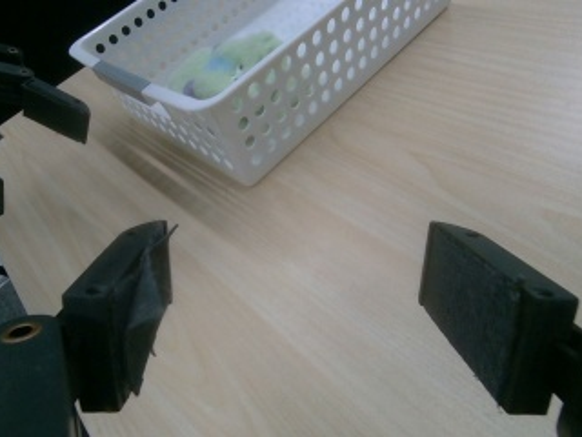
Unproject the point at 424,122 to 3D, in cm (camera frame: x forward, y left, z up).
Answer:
(29.0, -9.5, 6.8)

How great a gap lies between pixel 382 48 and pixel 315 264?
0.631 ft

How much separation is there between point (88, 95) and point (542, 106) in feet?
1.459

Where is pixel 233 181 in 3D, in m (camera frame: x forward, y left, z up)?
(0.300, 0.044, 0.028)

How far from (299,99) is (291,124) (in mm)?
18

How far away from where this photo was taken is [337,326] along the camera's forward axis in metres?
0.213

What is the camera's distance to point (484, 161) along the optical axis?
258mm

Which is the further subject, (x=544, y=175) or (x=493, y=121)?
(x=493, y=121)

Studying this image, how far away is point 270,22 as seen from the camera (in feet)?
1.443

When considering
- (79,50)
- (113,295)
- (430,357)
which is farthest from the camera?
(79,50)

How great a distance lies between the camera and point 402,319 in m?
0.208

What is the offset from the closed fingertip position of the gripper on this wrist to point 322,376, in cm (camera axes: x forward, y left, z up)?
(8.6, -1.6, -7.2)

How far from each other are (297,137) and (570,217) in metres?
0.173

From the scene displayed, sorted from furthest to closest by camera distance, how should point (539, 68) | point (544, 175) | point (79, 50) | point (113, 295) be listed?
point (79, 50)
point (539, 68)
point (544, 175)
point (113, 295)

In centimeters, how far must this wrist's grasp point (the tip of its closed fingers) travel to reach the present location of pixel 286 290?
12.6

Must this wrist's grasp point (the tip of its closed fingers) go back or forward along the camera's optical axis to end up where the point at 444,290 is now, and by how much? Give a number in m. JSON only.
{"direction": "back", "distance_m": 0.020}

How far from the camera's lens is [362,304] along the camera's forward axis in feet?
0.713

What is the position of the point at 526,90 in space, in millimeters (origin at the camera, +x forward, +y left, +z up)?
(287, -163, 89)

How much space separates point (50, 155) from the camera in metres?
0.388

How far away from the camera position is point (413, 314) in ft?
0.683

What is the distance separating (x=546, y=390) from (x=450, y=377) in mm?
125

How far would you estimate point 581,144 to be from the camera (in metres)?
0.249

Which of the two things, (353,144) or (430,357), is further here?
(353,144)

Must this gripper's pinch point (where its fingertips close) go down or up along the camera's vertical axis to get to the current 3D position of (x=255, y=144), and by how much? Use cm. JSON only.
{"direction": "up", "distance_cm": 5.6}

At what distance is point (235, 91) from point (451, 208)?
0.144 m

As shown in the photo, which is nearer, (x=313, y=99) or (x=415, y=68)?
(x=313, y=99)

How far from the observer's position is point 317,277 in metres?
0.234
